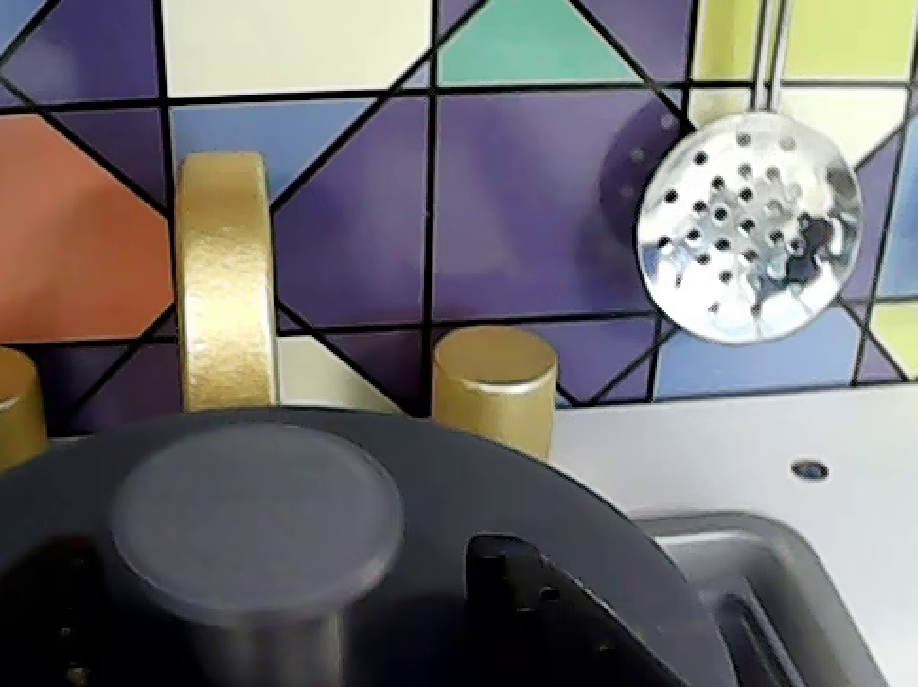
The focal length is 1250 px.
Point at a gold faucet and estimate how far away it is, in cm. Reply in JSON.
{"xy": [228, 277], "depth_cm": 20.4}
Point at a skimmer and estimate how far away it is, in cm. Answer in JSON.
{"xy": [750, 237], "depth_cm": 27.0}
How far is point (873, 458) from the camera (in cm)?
29.2
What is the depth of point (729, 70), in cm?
26.9
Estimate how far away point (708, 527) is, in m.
0.253
